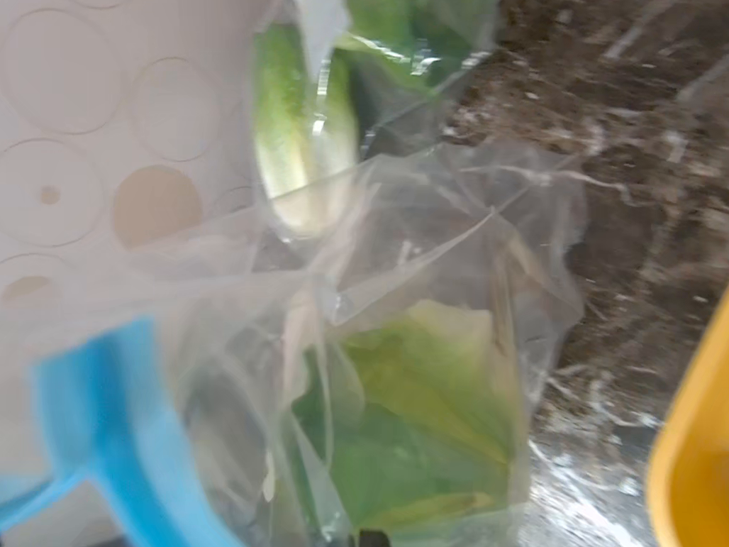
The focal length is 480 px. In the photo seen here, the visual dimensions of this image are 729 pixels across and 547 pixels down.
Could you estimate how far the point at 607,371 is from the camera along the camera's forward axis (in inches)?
11.63

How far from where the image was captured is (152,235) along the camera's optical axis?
0.563 meters

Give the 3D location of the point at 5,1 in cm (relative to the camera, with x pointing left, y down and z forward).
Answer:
(31.2, -21.8, 41.3)

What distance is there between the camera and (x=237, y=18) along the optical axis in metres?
0.546

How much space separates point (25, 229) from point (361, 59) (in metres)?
0.379

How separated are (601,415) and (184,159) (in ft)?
1.612

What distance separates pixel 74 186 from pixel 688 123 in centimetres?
53.3

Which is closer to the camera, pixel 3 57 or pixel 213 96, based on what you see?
pixel 3 57

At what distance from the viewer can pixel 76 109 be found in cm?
47.2

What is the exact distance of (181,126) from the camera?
54.4 centimetres

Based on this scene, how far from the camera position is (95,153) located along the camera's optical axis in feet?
1.628

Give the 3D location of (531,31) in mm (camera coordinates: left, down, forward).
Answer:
(-119, -161, 348)

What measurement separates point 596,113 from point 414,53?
0.404ft

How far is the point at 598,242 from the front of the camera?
0.999 feet

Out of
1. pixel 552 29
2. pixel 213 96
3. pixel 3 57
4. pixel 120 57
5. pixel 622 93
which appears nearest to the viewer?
pixel 622 93

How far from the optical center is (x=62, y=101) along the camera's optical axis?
462mm

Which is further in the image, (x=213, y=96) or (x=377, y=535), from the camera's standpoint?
(x=213, y=96)

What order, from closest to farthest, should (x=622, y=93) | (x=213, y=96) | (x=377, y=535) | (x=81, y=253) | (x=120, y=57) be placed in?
1. (x=377, y=535)
2. (x=622, y=93)
3. (x=120, y=57)
4. (x=81, y=253)
5. (x=213, y=96)

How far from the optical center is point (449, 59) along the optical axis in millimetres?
307

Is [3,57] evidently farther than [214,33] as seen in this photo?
No

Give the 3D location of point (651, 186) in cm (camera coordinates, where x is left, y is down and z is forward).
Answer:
(-16.9, -4.7, 28.7)

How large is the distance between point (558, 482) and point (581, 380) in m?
0.065

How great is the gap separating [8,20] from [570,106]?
47.1cm
